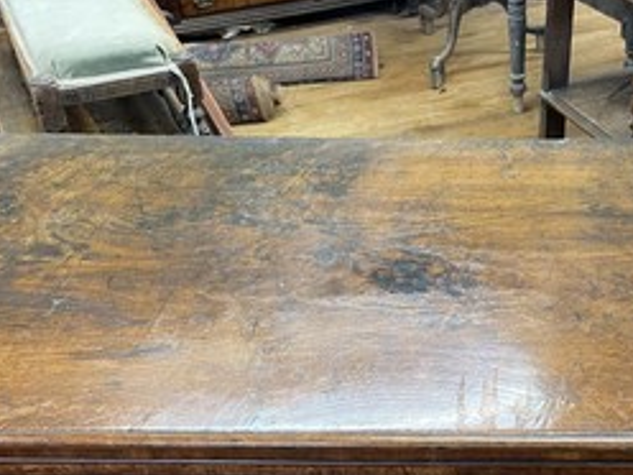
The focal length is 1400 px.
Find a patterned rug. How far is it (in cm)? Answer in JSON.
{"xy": [292, 57], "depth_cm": 484.8}
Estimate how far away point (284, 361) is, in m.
2.069
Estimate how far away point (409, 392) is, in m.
2.024
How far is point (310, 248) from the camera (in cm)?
223.7
